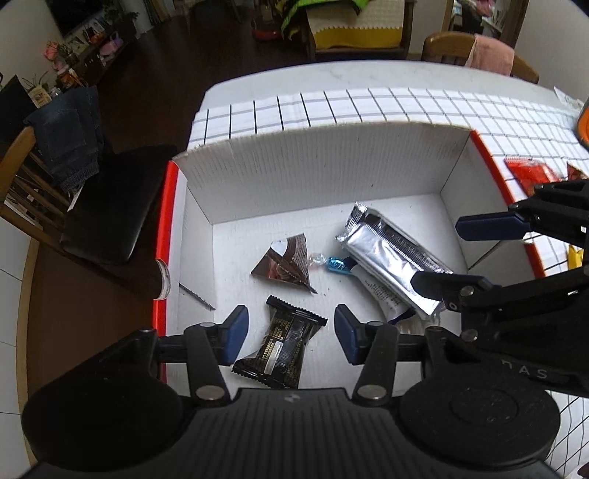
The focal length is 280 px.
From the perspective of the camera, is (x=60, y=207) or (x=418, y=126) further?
(x=60, y=207)

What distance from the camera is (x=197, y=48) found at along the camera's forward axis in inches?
78.82

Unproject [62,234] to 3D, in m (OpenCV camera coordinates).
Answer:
(-0.773, -0.042, 0.689)

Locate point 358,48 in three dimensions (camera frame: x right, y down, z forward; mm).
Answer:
(455, -1362, 1505)

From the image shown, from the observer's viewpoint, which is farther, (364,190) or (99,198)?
(99,198)

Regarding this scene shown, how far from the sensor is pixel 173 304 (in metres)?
0.169

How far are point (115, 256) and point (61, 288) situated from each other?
2.834 ft

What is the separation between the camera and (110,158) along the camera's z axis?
81.3 centimetres

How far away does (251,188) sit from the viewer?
0.835 feet

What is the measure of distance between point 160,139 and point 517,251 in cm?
170.2

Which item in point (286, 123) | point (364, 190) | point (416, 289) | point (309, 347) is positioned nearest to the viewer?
point (416, 289)

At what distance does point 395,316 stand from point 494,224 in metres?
0.116

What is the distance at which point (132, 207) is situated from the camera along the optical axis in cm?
70.0

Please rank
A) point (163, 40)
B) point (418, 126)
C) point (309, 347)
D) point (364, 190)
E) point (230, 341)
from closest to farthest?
point (230, 341) → point (418, 126) → point (309, 347) → point (364, 190) → point (163, 40)

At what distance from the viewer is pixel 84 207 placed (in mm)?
726

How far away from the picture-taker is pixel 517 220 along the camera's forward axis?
12.1cm

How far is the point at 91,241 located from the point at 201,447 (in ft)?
2.795

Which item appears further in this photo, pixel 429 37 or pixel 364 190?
pixel 429 37

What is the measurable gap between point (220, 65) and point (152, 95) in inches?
22.51

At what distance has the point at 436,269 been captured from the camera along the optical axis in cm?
20.3

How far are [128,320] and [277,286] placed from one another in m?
1.004

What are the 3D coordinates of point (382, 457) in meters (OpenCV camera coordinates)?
(0.017, 0.040, 0.040)

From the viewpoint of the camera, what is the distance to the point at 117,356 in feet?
0.234
